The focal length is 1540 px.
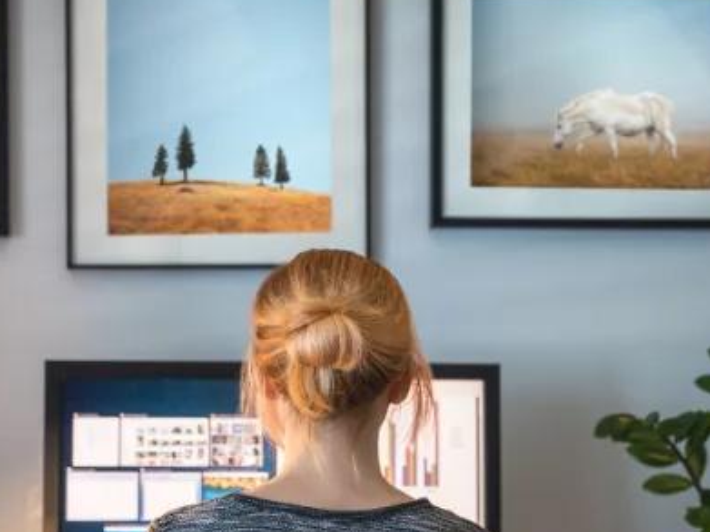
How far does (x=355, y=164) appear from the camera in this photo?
7.98 feet

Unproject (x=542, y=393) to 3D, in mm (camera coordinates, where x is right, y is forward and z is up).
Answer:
(301, 2486, -205)

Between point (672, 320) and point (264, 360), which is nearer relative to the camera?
point (264, 360)

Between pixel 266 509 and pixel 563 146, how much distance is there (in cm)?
123

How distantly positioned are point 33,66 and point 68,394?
558mm

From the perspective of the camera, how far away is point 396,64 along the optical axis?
97.1 inches

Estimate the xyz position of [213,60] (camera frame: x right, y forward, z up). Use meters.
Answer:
(-0.22, 2.42, 0.32)

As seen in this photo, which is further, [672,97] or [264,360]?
[672,97]

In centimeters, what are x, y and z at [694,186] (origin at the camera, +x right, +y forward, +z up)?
(54, 249, 13)

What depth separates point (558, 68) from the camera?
2.48 m

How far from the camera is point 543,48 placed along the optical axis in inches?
97.5

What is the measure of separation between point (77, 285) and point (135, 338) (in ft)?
0.41

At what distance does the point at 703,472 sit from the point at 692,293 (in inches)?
11.9

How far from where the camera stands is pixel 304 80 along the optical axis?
2.43 m

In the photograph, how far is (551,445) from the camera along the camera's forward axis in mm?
2484

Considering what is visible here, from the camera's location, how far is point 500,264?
2.48 m

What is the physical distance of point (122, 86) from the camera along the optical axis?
240 cm

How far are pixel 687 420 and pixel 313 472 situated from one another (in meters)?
0.91

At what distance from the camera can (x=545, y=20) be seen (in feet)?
8.12

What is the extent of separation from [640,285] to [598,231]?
0.11 metres
